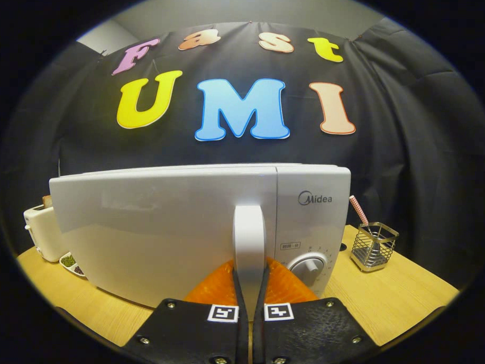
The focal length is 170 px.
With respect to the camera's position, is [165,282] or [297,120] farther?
[297,120]

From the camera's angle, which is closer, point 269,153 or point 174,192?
point 174,192

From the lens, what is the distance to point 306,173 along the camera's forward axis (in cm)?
12.7

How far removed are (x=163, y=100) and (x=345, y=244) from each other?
878 mm

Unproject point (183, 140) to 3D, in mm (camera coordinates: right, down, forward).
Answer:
(-217, -176, 594)

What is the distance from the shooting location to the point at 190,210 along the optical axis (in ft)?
0.423

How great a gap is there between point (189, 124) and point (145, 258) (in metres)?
0.570

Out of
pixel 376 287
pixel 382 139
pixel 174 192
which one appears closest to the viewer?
pixel 174 192

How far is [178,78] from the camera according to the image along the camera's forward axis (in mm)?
580

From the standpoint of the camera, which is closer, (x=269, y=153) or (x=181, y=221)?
(x=181, y=221)

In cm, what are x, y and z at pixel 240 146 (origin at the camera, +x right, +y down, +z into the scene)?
(-0.6, -14.3, 59.4)

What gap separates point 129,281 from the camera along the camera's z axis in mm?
139

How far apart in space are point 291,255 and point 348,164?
61.0 cm

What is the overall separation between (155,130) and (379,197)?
0.968m

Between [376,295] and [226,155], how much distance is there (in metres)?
0.616

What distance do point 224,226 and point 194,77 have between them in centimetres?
72.8

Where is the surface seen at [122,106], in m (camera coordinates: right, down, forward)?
(-0.561, -0.412, 0.584)

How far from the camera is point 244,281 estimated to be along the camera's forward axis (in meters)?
0.107

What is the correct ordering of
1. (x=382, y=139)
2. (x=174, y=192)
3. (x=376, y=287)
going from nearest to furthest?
(x=174, y=192) < (x=376, y=287) < (x=382, y=139)

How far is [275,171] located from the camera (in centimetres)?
12.7

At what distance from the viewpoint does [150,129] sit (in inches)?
23.29

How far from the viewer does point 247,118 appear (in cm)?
58.6

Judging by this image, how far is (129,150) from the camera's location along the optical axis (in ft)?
1.956
